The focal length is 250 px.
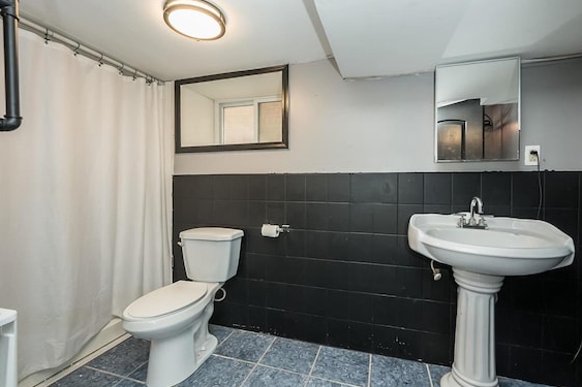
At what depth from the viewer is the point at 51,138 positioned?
1.43 m

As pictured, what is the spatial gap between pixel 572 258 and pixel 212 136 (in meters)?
2.33

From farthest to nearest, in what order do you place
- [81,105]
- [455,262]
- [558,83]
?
[81,105]
[558,83]
[455,262]

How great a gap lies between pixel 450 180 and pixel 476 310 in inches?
27.8

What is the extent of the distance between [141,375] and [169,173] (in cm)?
137

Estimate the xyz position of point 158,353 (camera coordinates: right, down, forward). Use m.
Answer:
(-0.72, 0.87, 1.43)

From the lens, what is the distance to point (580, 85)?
1.30 metres

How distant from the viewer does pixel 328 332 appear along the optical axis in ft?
5.78

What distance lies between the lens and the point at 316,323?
1.78m

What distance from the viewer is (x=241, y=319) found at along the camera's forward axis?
1968 mm

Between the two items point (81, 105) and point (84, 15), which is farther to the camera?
point (81, 105)

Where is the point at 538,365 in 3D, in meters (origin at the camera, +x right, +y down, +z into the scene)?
(1.37, 0.95, 1.39)

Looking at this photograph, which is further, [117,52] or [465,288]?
[117,52]

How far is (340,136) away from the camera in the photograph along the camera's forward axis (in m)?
1.71

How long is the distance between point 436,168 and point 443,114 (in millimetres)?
333

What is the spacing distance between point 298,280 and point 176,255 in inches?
41.5

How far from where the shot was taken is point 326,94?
5.70 feet

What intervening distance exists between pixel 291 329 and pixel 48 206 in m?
1.65

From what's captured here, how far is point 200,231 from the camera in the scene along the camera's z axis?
5.91 ft

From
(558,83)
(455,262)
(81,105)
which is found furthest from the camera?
(81,105)

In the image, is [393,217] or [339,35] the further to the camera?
[393,217]

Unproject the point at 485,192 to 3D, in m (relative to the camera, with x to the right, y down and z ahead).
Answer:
(1.12, -0.01, 1.43)

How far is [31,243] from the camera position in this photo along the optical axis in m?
1.38
